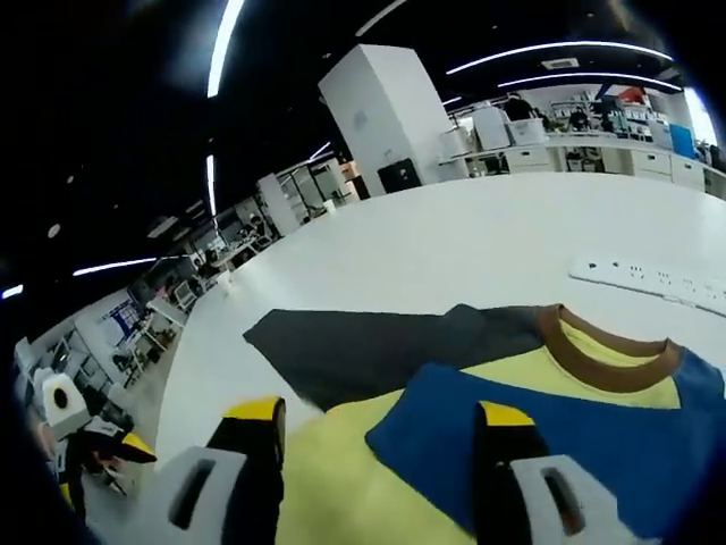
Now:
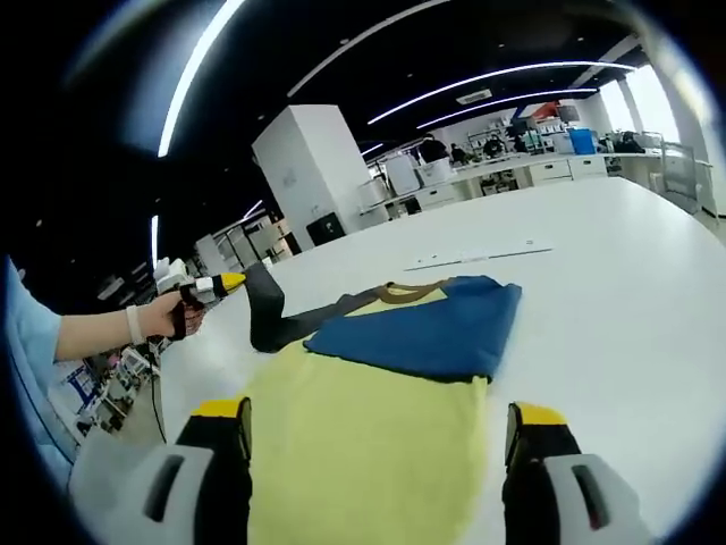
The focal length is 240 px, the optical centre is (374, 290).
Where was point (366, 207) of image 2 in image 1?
[447, 157]
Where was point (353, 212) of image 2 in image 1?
[431, 161]
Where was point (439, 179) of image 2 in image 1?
[532, 140]
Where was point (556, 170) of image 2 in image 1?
[657, 164]
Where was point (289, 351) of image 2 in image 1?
[341, 429]
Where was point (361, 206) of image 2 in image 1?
[441, 155]
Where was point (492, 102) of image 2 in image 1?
[578, 73]
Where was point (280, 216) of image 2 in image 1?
[349, 158]
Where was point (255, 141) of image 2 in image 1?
[322, 80]
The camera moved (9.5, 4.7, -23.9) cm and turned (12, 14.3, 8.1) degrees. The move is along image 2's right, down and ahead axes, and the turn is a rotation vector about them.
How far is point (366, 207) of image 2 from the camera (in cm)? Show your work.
In image 1: (447, 157)
Lens distortion: too large to triangulate
Depth ≈ 268.9 cm
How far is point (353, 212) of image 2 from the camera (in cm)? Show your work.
In image 1: (431, 161)
Lens distortion: too large to triangulate
Depth ≈ 278.4 cm
